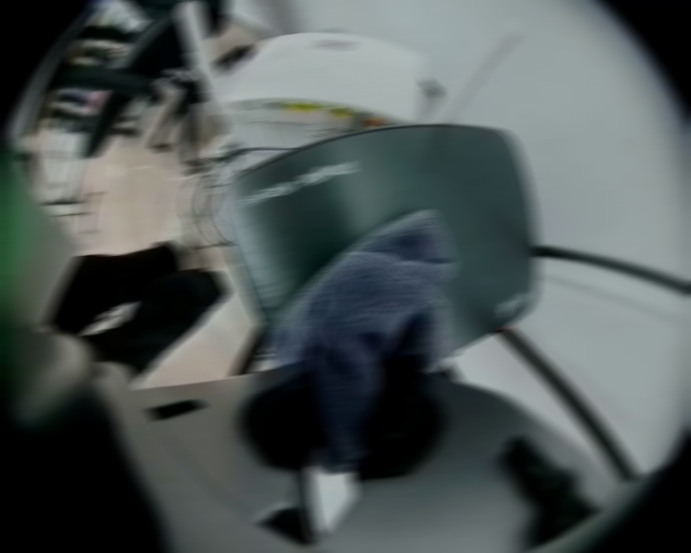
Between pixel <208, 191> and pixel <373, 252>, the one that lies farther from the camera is pixel <208, 191>.
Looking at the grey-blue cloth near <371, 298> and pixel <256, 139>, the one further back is pixel <256, 139>.
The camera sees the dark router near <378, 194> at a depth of 3.5 inches.
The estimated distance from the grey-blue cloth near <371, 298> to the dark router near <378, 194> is 2.4 inches.
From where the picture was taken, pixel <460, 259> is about 3.9 inches away.
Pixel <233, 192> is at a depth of 3.4 inches.
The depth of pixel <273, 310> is 3.9 inches.
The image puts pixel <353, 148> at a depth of 3.3 inches.
